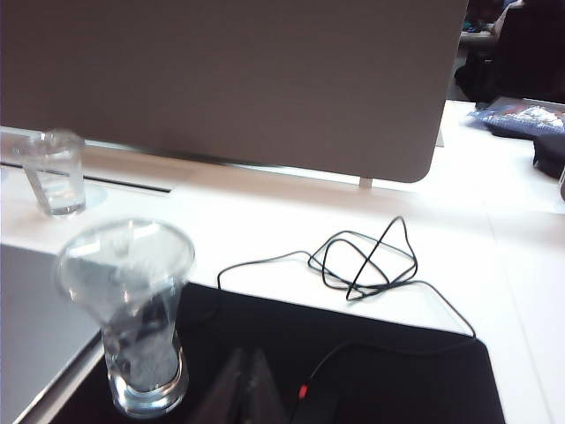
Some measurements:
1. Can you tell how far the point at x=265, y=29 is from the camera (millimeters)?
Close to 630 millimeters.
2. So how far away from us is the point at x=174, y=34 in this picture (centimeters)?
It's 67.4 centimeters away.
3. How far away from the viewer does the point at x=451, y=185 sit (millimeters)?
About 751 millimeters from the camera.
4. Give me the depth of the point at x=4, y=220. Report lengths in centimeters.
Roughly 59.3 centimeters from the viewpoint.
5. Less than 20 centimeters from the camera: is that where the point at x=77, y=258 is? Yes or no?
no
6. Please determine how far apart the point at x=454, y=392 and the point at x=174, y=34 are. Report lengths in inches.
25.6 inches or so.
